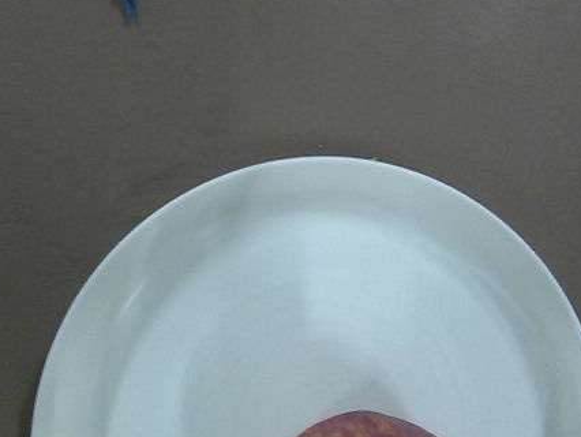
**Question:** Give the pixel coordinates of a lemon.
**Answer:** There isn't a lemon in this view.

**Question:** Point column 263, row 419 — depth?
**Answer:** 21.1 cm, roughly.

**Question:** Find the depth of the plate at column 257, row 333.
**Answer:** Roughly 21.4 cm from the viewpoint.

